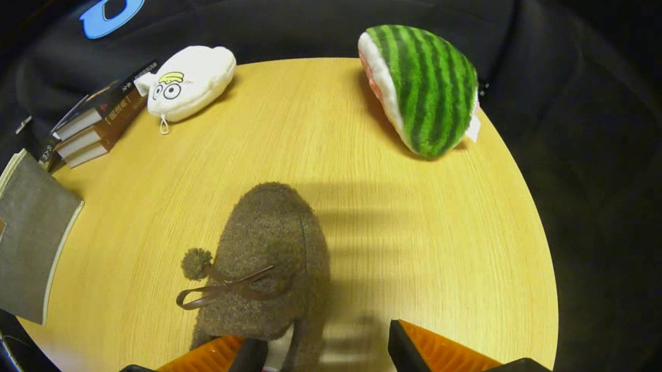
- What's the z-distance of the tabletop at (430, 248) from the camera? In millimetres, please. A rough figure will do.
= 203
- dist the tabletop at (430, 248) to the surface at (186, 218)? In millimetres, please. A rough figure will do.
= 256
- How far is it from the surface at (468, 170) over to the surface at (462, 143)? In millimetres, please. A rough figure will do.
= 58
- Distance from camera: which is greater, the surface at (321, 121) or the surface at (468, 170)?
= surface at (321, 121)
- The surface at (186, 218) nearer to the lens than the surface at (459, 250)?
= no
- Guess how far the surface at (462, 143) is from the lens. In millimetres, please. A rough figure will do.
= 303
